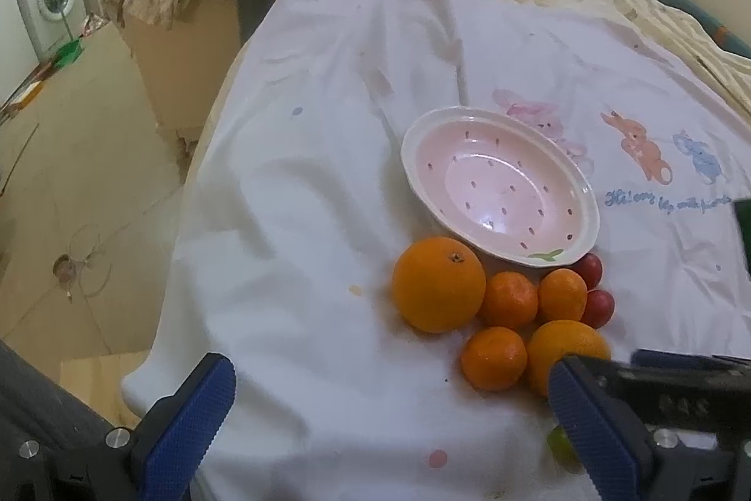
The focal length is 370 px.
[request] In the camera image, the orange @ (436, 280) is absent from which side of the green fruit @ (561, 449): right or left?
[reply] right
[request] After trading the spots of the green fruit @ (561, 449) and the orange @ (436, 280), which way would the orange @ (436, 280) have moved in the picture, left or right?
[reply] right
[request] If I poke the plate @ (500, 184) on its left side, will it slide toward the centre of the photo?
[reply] no
